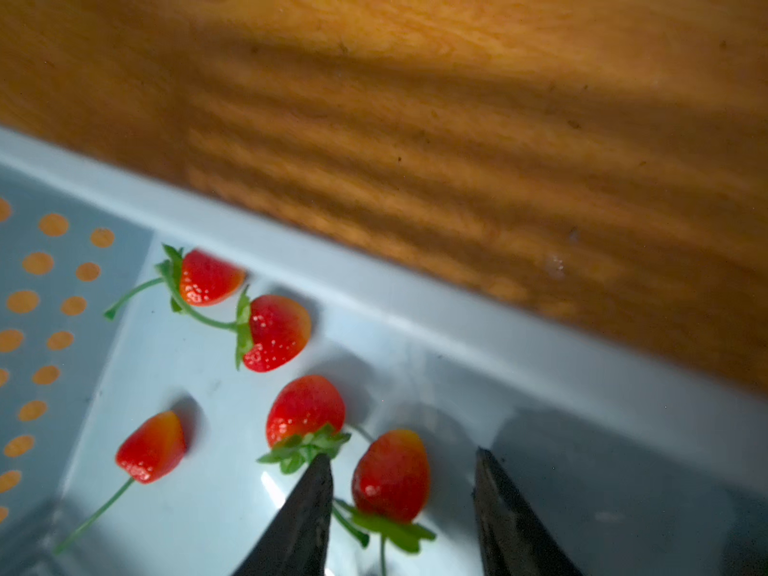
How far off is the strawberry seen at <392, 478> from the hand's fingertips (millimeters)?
4 mm
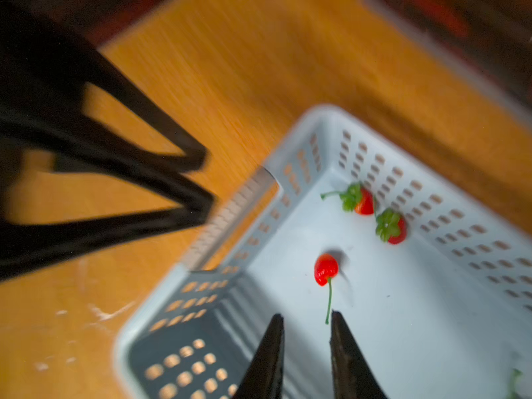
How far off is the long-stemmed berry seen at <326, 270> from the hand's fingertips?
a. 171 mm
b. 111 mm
b.
